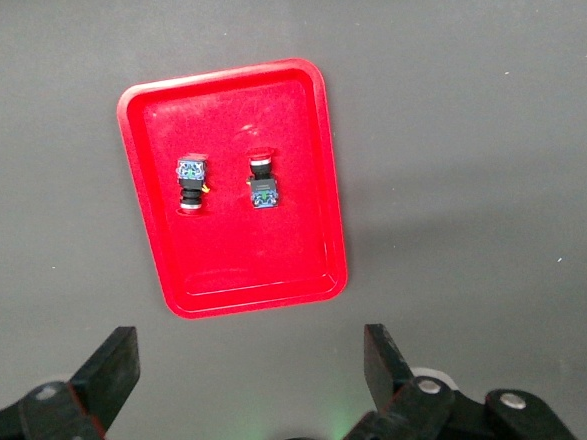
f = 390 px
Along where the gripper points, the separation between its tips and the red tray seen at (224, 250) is 40.2 centimetres.
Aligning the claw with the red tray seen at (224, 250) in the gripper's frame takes 6.7 centimetres left and 4.1 centimetres down.
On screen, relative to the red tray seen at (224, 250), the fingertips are lower.
